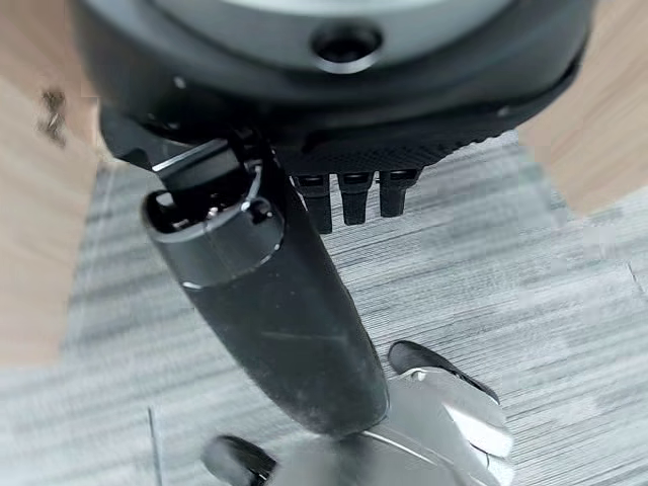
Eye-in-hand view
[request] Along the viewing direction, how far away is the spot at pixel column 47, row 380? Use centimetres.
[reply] 57.4
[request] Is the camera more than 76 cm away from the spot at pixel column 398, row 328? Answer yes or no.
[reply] no
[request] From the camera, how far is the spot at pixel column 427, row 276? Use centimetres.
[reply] 56.3
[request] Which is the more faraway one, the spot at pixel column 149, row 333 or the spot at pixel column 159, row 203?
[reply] spot at pixel column 149, row 333
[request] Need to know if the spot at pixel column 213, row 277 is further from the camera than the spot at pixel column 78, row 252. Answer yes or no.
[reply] no
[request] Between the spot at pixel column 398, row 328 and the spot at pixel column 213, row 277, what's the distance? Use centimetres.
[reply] 52.4
